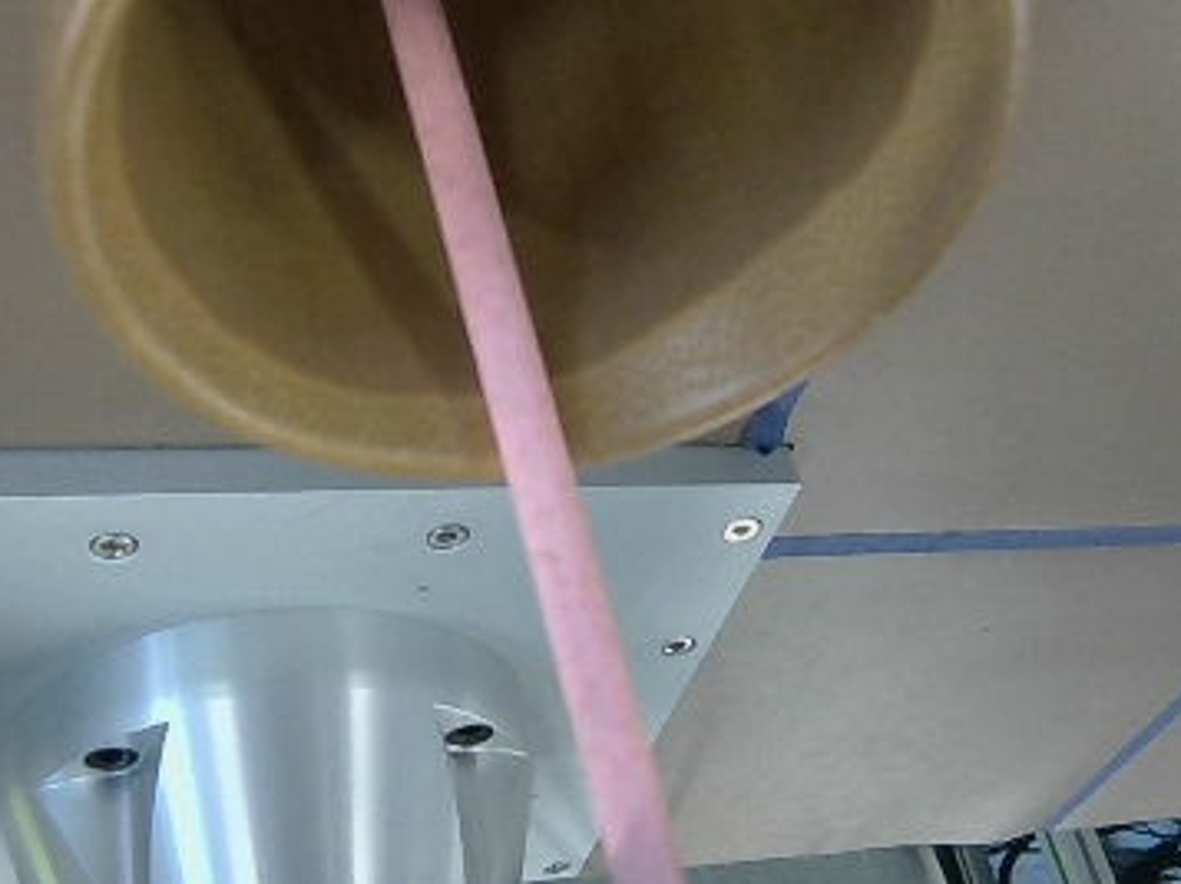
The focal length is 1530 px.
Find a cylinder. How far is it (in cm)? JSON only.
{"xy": [831, 206], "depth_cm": 14.9}
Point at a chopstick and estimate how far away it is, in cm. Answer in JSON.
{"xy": [540, 481], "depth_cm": 15.1}
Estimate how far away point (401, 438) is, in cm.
15.6
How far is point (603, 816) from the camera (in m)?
0.156
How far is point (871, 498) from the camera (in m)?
0.426
